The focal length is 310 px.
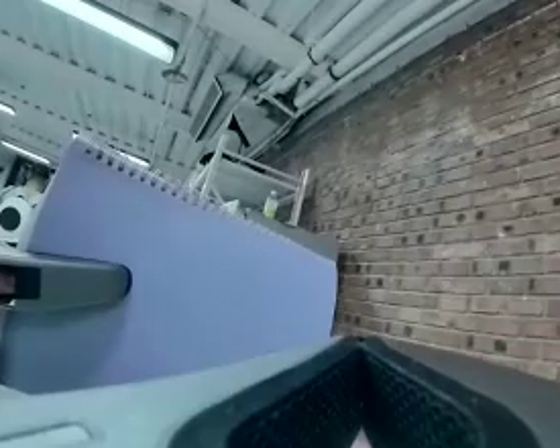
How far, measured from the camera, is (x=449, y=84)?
113.5cm

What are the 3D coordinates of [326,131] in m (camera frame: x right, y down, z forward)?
(0.322, -0.667, 2.136)

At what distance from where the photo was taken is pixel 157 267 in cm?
22.5

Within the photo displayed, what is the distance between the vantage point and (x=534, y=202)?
0.700 meters

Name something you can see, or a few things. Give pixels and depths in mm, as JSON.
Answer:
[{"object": "notebook", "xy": [172, 284], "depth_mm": 229}]

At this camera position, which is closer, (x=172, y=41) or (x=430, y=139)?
(x=430, y=139)

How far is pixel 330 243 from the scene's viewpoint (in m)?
1.443

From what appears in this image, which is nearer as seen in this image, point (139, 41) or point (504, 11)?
point (504, 11)

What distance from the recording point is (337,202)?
1727 mm

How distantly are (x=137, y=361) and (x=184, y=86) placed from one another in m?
3.328

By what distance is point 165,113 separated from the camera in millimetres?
3493

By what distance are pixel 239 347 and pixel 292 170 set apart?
7.673 ft

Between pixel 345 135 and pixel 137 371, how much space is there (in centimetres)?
185.2

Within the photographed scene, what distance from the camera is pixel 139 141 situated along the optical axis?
4.909 m

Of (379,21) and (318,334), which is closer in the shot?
(318,334)

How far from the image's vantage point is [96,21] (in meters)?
1.784

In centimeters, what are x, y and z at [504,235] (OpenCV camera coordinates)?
(67.0, 5.0, 77.6)

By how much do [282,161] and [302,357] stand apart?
2.769 metres
